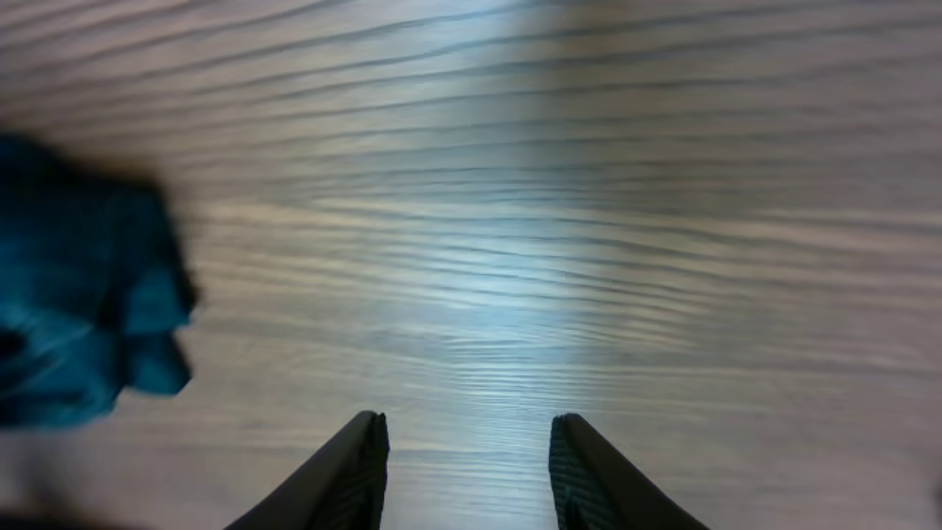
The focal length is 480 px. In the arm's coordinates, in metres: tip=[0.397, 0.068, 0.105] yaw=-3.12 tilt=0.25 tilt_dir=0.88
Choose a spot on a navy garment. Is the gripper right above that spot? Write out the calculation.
Navy garment: at (96, 292)
Spot straight below the gripper: (515, 190)
Offset right in the image ≈ -0.158 m
Offset up in the image ≈ -0.034 m
Image right, in the arm's axes = (cos(yaw), sin(yaw)) = (cos(-3.12), sin(-3.12)) = (-1.000, -0.022)
Image up, in the arm's axes = (-sin(yaw), cos(yaw)) = (0.022, -1.000)
Move = offset right × image right + offset up × image up = -0.158 × (-1.000, -0.022) + (-0.034) × (0.022, -1.000) = (0.157, 0.037) m
New position = tip + move = (0.397, 0.068) + (0.157, 0.037) = (0.554, 0.105) m
Distance to move = √(0.157² + 0.037²) = 0.161 m
Lined up (within 0.02 m)? 0.161 ≥ 0.02, so no
